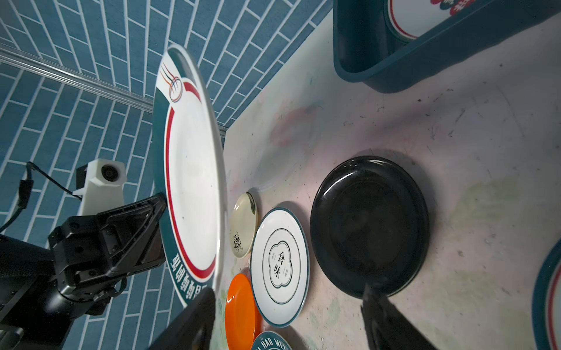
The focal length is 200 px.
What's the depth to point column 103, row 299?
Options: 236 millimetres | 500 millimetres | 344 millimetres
236 millimetres
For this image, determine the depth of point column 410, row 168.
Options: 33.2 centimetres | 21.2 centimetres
21.2 centimetres
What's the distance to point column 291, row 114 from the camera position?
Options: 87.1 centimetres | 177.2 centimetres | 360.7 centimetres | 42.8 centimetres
42.8 centimetres
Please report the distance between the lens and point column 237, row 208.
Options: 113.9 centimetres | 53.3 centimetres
53.3 centimetres
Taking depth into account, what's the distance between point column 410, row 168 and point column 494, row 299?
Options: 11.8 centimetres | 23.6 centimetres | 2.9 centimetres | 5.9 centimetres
11.8 centimetres
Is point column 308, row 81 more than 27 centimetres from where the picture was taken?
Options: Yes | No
Yes
